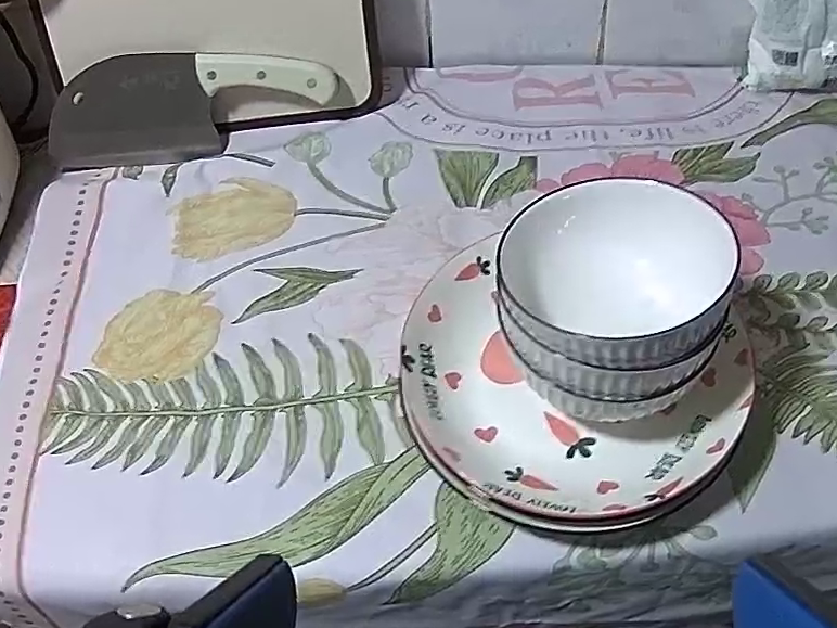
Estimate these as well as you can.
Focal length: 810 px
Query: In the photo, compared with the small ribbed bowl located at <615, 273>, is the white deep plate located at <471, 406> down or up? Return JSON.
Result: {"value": "down"}
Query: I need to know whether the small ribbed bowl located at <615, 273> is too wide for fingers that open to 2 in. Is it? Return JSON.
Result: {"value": true}
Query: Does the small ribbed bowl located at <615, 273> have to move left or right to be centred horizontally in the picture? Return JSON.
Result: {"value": "left"}
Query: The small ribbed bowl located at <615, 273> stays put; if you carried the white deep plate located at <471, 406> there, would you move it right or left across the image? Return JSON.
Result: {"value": "right"}
